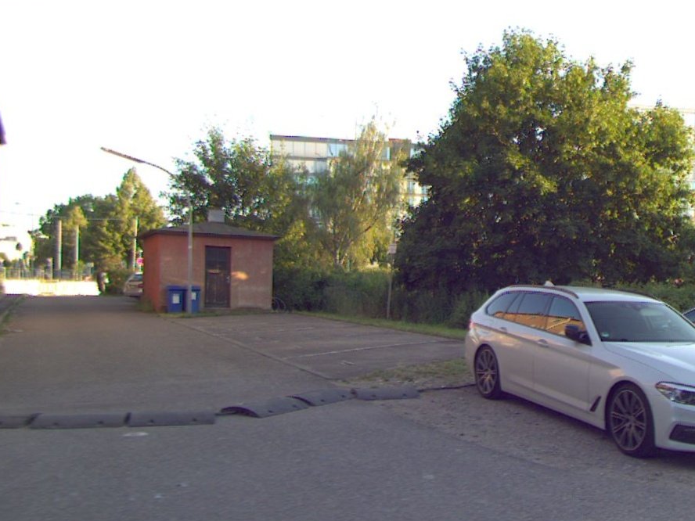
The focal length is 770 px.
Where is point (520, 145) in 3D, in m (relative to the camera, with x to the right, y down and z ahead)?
(6.79, -4.38, 29.83)

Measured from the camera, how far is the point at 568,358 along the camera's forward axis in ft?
25.6

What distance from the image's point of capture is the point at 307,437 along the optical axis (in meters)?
7.27

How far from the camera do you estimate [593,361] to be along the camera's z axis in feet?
24.2

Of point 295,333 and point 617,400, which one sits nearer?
point 617,400

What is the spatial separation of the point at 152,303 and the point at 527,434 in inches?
976

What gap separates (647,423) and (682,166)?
74.9 feet

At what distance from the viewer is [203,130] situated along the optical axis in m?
36.7

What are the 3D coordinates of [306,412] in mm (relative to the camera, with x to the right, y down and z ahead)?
(-424, 1596, 8525)

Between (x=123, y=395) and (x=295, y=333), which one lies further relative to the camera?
(x=295, y=333)

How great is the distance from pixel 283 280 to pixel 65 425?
1218 inches

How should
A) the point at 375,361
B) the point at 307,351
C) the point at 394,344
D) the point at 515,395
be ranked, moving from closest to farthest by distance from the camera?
1. the point at 515,395
2. the point at 375,361
3. the point at 307,351
4. the point at 394,344

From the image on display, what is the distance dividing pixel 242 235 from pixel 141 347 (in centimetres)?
1618

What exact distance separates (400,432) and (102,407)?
11.1ft

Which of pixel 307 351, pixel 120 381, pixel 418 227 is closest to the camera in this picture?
pixel 120 381

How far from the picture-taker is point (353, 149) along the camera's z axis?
160 ft

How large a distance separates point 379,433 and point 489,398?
2366 millimetres

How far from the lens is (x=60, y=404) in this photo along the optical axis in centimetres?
902

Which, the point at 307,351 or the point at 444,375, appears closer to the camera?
the point at 444,375

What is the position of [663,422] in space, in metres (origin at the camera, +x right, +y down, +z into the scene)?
(2.78, 1.37, 6.40)

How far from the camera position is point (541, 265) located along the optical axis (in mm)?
26263

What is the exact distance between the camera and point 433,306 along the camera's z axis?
26.8m

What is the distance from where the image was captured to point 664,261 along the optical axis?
2568 centimetres
